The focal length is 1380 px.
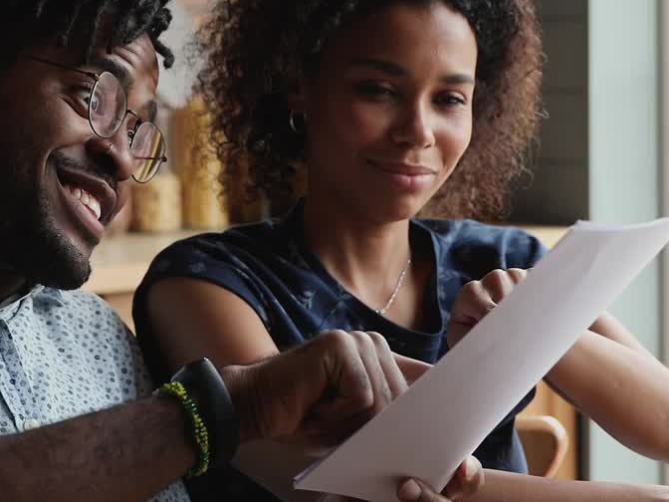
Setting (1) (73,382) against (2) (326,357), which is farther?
(1) (73,382)

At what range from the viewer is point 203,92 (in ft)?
6.81

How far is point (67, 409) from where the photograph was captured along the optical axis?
56.3 inches

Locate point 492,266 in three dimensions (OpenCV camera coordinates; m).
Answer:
(0.22, 0.02, 1.89)

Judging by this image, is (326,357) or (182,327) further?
(182,327)

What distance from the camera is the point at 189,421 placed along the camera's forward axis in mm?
1112

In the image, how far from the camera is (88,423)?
1.08 meters

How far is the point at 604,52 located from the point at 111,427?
2248 mm

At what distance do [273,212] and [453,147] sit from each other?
58.4 inches

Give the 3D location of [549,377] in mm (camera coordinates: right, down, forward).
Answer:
(267, 158, 1732)

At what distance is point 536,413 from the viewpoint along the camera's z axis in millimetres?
3083

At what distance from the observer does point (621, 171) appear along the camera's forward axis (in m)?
3.17

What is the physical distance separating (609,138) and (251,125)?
1.41 meters

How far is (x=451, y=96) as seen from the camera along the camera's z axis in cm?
176

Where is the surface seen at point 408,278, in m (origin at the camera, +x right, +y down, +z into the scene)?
(0.10, 0.04, 1.85)

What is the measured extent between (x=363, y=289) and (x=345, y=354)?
24.0 inches

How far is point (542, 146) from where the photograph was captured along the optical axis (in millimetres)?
3206

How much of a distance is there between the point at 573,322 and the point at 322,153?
0.70 metres

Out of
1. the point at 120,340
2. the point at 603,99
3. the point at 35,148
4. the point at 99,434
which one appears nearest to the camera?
the point at 99,434

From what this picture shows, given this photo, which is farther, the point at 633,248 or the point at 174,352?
the point at 174,352

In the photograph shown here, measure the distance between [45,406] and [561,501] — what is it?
54cm

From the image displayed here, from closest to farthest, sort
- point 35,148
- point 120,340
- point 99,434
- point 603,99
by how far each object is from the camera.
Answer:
1. point 99,434
2. point 35,148
3. point 120,340
4. point 603,99

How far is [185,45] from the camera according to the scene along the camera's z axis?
217 centimetres
